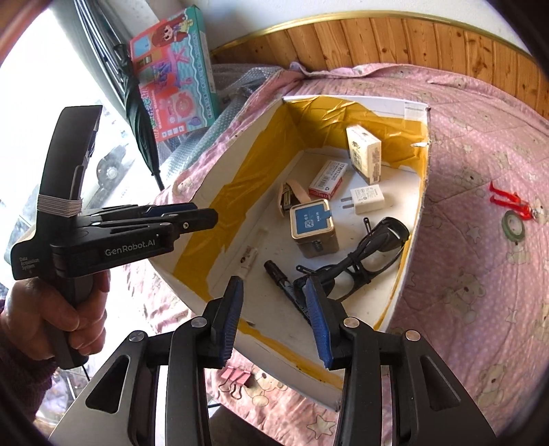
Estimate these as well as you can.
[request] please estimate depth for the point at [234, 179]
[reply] About 10.8 in
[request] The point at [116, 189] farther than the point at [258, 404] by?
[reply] About 131.9 in
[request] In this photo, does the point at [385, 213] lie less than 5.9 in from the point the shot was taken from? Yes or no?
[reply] No
